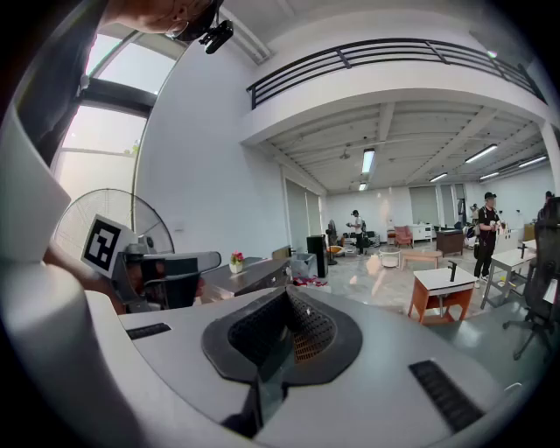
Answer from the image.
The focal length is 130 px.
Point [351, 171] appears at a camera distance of 394 cm.
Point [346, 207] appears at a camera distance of 565 cm.
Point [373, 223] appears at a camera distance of 519 cm.
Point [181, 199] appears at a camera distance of 101 cm.
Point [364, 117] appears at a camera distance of 151 cm.
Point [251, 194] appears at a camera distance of 186 cm.
